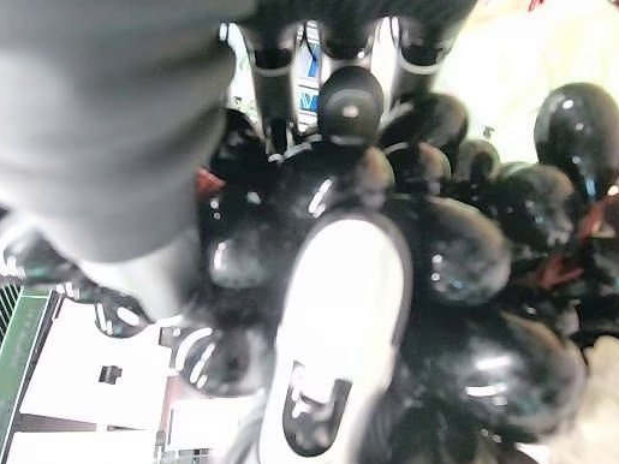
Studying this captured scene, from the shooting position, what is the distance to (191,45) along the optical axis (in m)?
0.047

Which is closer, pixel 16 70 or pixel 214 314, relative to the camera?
pixel 16 70

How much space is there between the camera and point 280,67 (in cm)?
9.7

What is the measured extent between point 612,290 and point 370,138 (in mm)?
68

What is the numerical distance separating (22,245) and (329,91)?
0.072 metres

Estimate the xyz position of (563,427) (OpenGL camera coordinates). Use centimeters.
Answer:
(4.6, -3.5, -7.1)

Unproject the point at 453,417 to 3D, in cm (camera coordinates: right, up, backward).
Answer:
(2.7, -3.5, -7.4)

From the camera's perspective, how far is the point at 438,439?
73 mm

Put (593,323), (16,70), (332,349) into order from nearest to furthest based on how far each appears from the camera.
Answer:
(16,70) < (332,349) < (593,323)

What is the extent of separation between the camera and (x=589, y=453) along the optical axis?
9.4cm

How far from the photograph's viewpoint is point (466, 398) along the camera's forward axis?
0.236ft

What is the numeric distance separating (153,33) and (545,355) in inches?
3.10

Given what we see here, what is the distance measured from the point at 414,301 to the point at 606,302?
0.053 m

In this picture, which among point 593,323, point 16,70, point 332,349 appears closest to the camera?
point 16,70

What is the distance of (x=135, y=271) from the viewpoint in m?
0.067

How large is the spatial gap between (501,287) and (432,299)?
0.015 meters

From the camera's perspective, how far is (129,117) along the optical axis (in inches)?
1.79

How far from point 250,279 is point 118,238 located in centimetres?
2.7

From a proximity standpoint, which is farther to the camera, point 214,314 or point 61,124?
point 214,314

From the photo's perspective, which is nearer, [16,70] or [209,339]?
[16,70]

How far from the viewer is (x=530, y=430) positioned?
0.071 meters

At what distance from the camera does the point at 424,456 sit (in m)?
0.073

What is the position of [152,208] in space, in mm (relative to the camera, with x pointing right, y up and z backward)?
(-25, 4, -59)
